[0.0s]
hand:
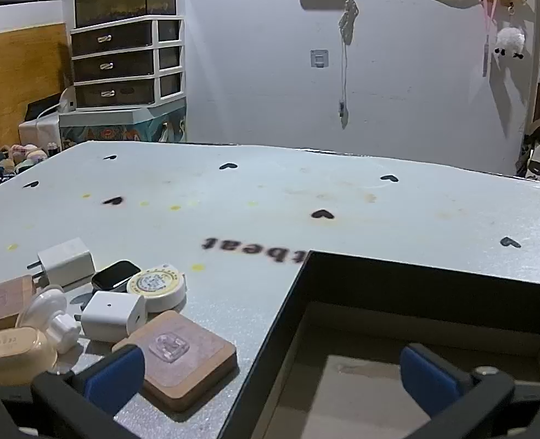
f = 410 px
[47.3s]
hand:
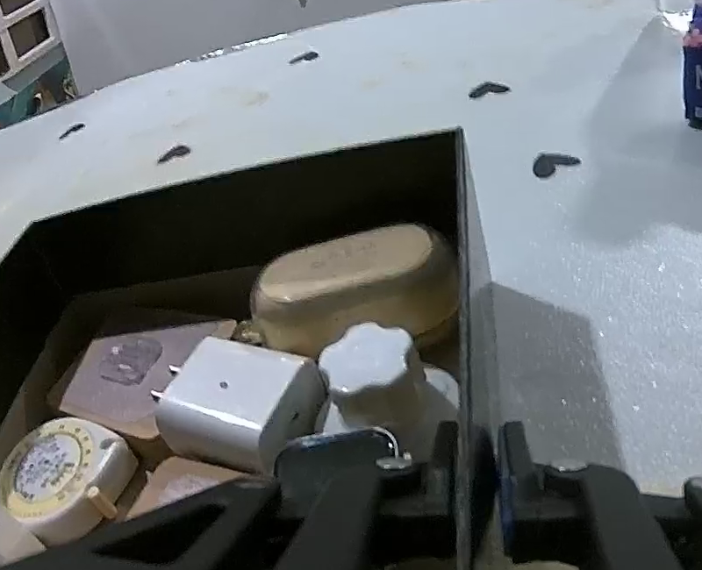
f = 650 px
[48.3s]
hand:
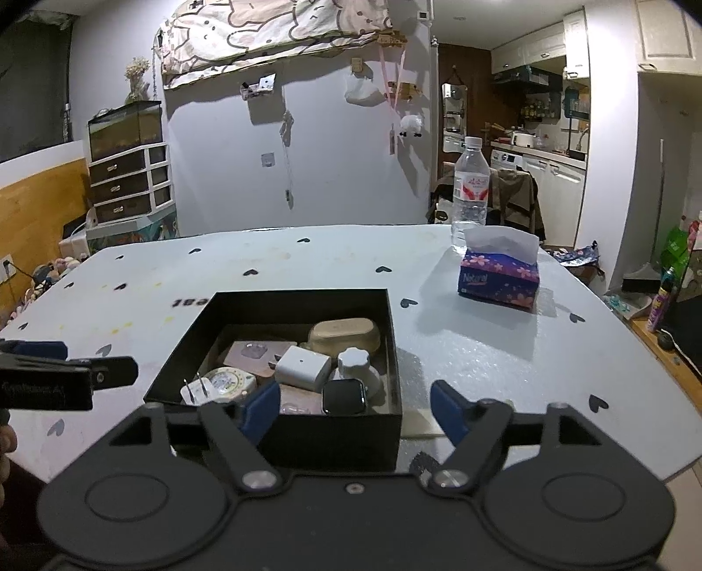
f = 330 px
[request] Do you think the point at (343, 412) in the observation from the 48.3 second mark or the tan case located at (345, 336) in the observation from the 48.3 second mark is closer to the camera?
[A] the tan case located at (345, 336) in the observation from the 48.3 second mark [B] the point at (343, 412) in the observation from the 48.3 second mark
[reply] [B]
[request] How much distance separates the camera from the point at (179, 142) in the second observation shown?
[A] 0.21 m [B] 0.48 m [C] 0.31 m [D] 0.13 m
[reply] [B]
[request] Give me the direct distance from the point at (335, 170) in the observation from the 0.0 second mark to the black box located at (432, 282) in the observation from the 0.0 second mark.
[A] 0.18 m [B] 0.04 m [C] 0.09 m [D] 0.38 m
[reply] [D]
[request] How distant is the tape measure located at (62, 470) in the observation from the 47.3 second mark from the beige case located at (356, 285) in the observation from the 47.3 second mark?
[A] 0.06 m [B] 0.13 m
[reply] [B]
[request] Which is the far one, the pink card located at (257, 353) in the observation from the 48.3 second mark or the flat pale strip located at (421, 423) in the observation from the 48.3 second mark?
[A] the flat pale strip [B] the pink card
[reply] [B]
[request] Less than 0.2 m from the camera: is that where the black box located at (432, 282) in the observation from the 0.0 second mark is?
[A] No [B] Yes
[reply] [A]
